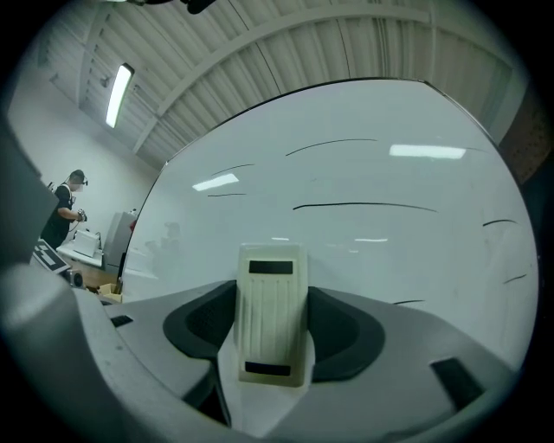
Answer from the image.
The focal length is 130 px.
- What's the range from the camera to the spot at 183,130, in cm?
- 140.7 cm
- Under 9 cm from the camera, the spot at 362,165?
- Nope
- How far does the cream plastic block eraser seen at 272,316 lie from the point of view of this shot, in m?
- 0.089 m
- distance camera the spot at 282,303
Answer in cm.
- 9.2 cm
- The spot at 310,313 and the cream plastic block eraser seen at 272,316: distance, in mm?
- 30 mm
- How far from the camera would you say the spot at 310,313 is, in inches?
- 3.5 in
